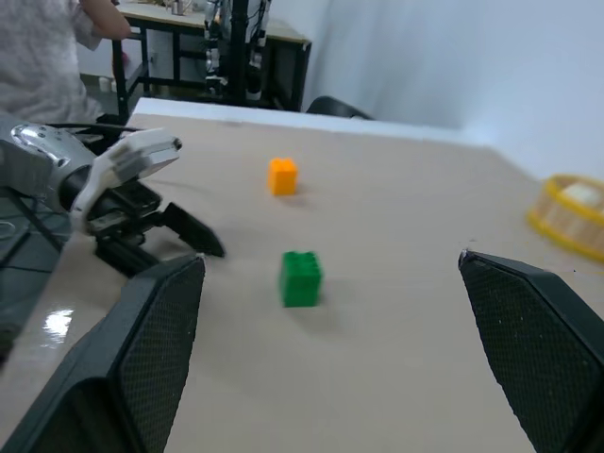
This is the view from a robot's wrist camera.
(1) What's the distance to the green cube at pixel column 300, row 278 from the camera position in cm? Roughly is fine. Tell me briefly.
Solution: Close to 30 centimetres.
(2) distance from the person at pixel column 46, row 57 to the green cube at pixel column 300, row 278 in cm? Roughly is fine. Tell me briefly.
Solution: 109 centimetres or so.
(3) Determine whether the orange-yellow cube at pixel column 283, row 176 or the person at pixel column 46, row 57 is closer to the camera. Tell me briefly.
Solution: the orange-yellow cube
